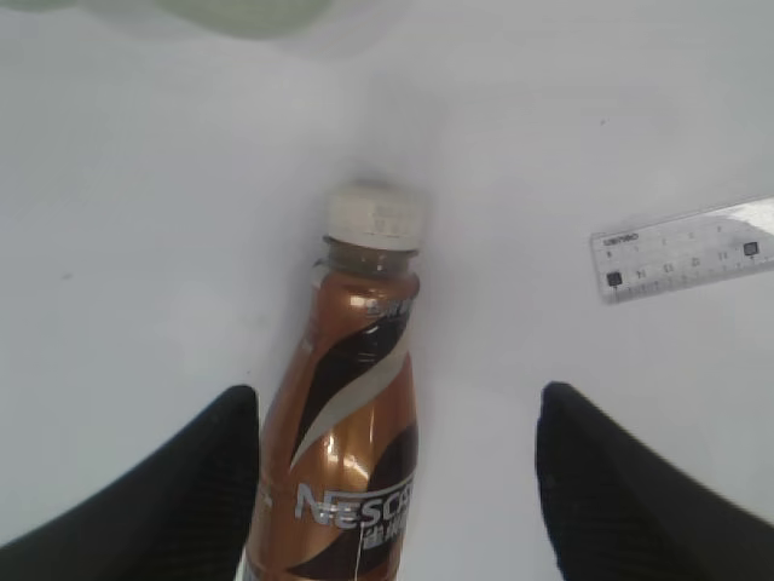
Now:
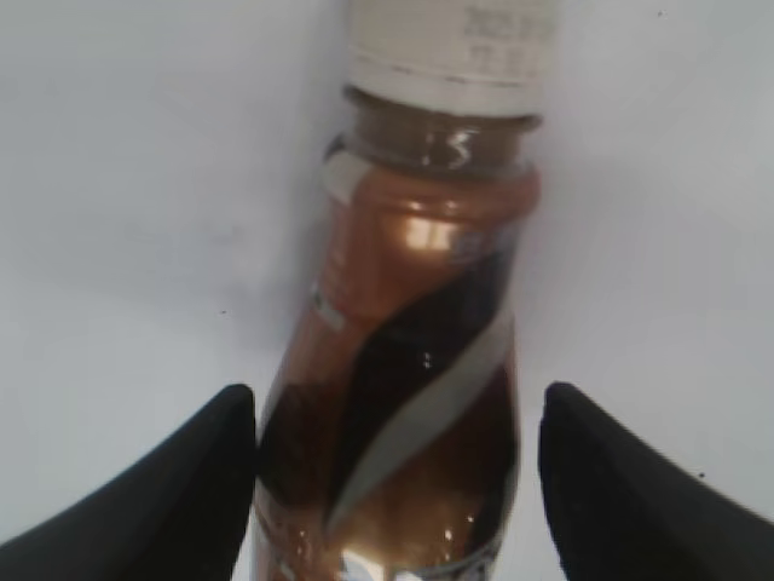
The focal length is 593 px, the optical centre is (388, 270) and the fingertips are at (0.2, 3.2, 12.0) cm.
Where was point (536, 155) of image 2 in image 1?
[417, 269]
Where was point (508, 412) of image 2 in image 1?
[406, 404]
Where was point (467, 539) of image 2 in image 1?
[383, 476]
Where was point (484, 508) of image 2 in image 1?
[392, 458]
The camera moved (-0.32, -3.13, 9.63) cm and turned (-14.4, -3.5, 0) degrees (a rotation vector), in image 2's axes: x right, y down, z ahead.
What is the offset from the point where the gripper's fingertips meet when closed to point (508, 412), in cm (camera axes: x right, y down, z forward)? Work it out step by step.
Match in image 1: (406, 404)
Lens distortion: small
Without the rotation = (406, 404) rotated by (14.4, 3.5, 0) degrees = (442, 253)
Parallax in y = 253 - 412 = -159 px
Pixels from centre = 253 - 270 = -17 px
Depth = (focal length * move down - pixels from centre * move ahead) / parallax = (593 * (-3.13) - (-17) * 9.63) / (-159) = (-1856.09 - (-163.71)) / (-159) = -1692.38 / (-159) = 10.6 cm
Right of the camera = (x - centre x) * depth / focal length = (508 - 388) * 10.6 / 593 = 2.1 cm
Down from the camera = (y - centre y) * depth / focal length = (412 - 270) * 10.6 / 593 = 2.5 cm
From the fingertips = (right, down, depth) - fingertips = (2.1, 2.5, 10.6) - (0.2, 3.2, 12.0) = (1.9, -0.7, -1.4) cm
Between the fingers? maybe
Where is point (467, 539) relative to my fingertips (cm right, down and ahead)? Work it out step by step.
Match in image 1: (383, 476)
Lens distortion: small
Without the rotation = (383, 476) rotated by (14.4, 3.5, 0) degrees = (419, 319)
Parallax in y = 319 - 539 = -220 px
Pixels from centre = 319 - 270 = 49 px
Depth = (focal length * move down - pixels from centre * move ahead) / parallax = (593 * (-3.13) - 49 * 9.63) / (-220) = (-1856.09 - 471.87) / (-220) = -2327.96 / (-220) = 10.6 cm
Right of the camera = (x - centre x) * depth / focal length = (467 - 388) * 10.6 / 593 = 1.4 cm
Down from the camera = (y - centre y) * depth / focal length = (539 - 270) * 10.6 / 593 = 4.8 cm
From the fingertips = (right, down, depth) - fingertips = (1.4, 4.8, 10.6) - (0.2, 3.2, 12.0) = (1.2, 1.6, -1.4) cm
Between the fingers? yes
